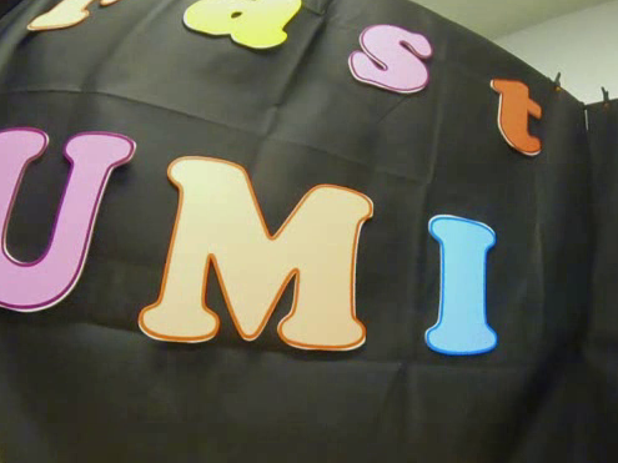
pixel 616,204 z-depth = 0.82 m.
the black cloth booth wall at 272,431 z-depth = 0.52 m.
pixel 353,238 depth value = 0.65 m.
pixel 596,167 compared to pixel 170,388, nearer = Pixel 170,388.
